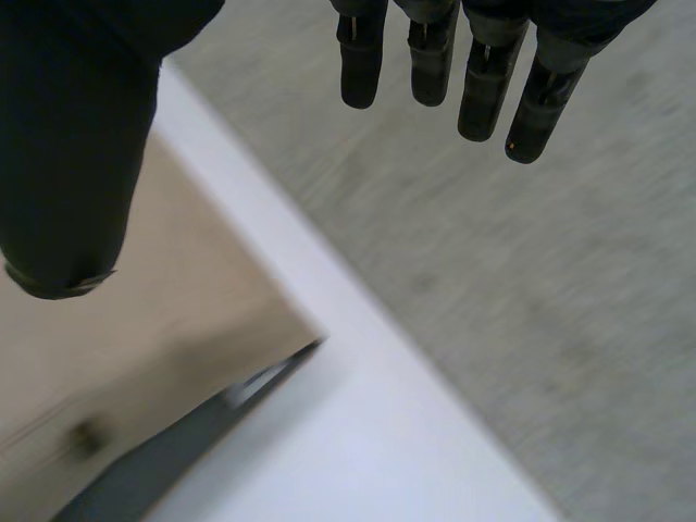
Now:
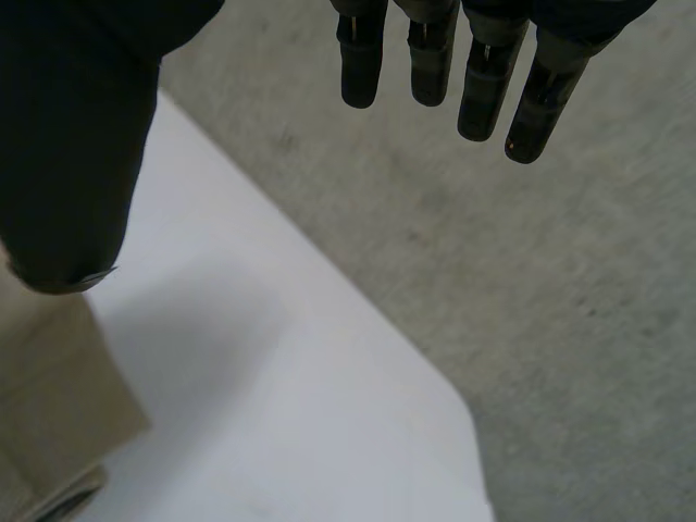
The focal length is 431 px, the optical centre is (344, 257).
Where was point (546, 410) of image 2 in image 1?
out of view
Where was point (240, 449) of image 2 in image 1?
out of view
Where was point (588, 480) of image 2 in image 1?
out of view
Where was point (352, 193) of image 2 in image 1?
[486, 336]
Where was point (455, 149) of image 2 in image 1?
[601, 303]
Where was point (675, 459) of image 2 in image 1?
out of view
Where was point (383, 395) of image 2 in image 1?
out of view
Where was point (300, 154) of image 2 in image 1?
[435, 295]
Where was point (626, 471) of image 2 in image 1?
out of view
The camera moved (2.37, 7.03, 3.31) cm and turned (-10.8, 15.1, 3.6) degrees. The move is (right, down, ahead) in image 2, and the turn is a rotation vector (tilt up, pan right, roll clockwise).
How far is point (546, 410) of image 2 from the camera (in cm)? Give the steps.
In image 1: out of view, so can't triangulate
Depth by eye ~ 60.6 cm
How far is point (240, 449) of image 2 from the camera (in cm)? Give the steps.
In image 1: out of view, so can't triangulate
Depth by eye ~ 26.1 cm
